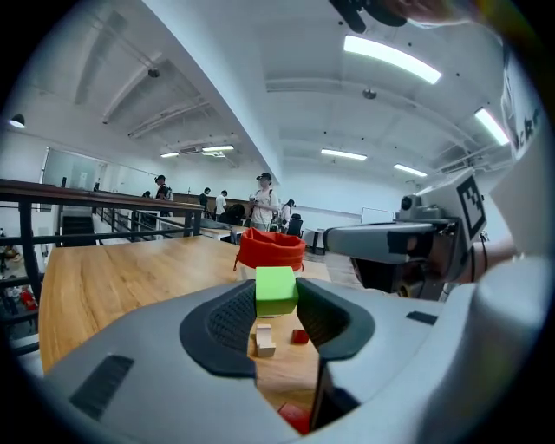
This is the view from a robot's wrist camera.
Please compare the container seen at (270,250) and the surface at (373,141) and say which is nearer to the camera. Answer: The container seen at (270,250).
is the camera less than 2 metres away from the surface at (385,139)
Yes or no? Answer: No.
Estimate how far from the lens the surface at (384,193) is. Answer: 4.1 metres.
